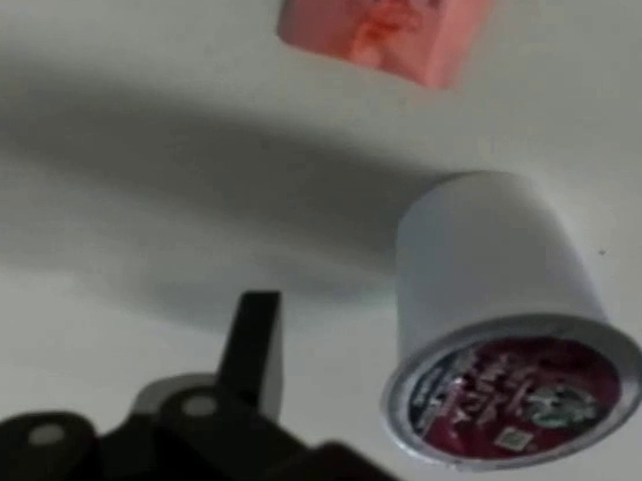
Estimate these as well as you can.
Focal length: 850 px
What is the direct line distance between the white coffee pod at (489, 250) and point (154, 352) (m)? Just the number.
0.095
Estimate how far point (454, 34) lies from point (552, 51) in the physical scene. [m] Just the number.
0.021
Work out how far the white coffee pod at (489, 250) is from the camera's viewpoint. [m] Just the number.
0.159
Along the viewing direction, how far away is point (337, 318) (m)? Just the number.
0.207
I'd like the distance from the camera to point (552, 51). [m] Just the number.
0.155
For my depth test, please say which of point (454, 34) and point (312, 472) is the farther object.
point (454, 34)
